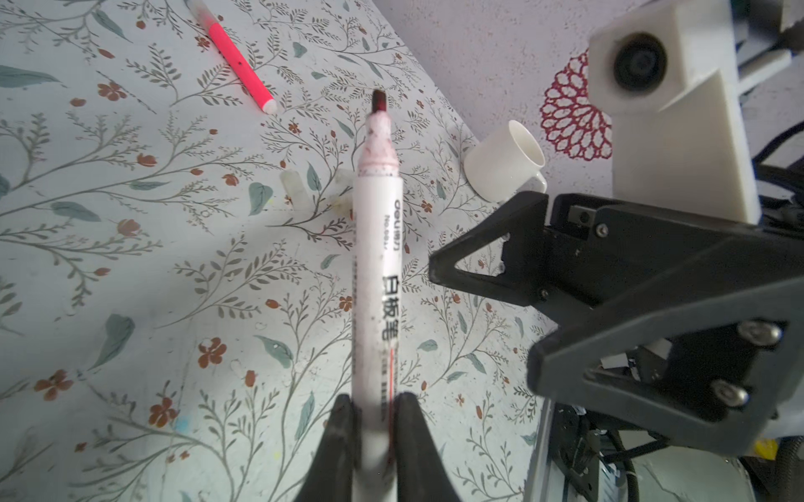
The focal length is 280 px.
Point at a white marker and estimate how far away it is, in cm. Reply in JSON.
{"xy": [378, 185], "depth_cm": 8.4}
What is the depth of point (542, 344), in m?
0.086
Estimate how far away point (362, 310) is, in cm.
8.7
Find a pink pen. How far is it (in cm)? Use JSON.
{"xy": [207, 21], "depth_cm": 28.3}
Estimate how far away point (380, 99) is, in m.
0.088
